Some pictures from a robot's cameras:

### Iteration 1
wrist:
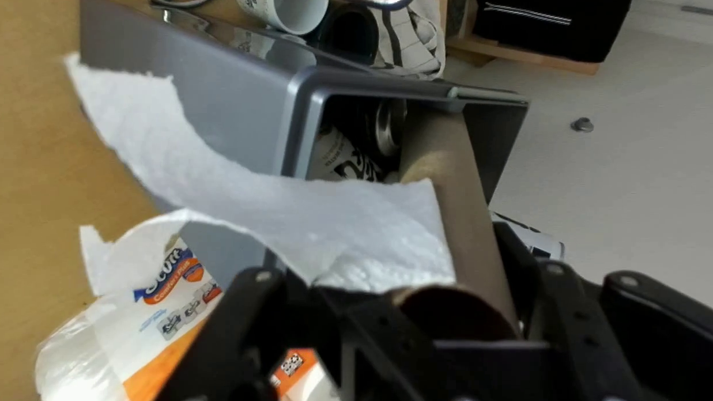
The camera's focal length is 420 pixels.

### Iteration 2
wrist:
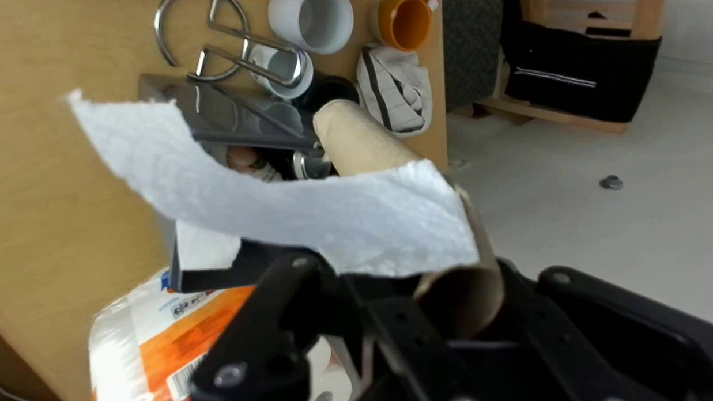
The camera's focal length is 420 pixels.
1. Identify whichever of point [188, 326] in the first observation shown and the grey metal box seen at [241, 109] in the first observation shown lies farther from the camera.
Point [188, 326] in the first observation shown
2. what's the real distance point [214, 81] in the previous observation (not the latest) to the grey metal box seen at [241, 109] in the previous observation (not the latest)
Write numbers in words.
Three centimetres
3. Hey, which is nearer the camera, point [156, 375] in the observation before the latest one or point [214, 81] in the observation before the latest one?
Point [214, 81] in the observation before the latest one
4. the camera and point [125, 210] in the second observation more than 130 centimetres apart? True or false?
False
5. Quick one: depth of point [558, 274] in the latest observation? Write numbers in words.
Twelve centimetres
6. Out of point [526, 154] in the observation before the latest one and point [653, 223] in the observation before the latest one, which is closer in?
Point [653, 223] in the observation before the latest one
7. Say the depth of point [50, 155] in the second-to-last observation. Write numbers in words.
Forty-three centimetres
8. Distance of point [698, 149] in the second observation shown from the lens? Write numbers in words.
One hundred thirty-eight centimetres
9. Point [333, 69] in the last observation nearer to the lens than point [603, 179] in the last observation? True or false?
True
